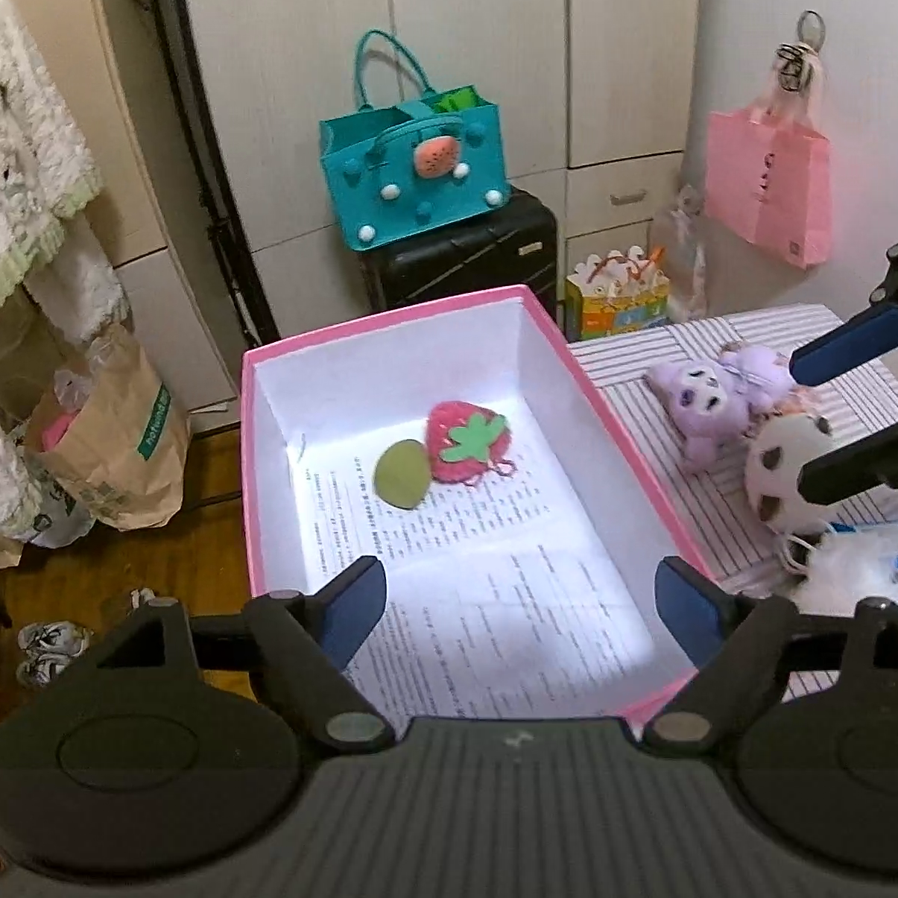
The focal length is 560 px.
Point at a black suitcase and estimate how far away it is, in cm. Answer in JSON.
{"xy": [464, 256], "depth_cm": 91.7}
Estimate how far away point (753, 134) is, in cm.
91.0
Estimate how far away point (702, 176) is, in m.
1.20
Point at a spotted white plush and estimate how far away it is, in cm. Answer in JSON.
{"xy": [781, 469], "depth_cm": 33.4}
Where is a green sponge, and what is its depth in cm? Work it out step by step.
Position in the image: (402, 474)
Edges: (392, 506), (414, 440)
Apparent size = √((414 - 392)² + (506 - 440)²) = 70 px
True size ≈ 4.9 cm
Depth = focal length · true size / apparent size = 560 · 4.9 / 70 = 39.2 cm
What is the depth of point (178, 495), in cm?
96.9
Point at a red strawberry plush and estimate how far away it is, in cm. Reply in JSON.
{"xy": [468, 443], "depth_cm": 38.4}
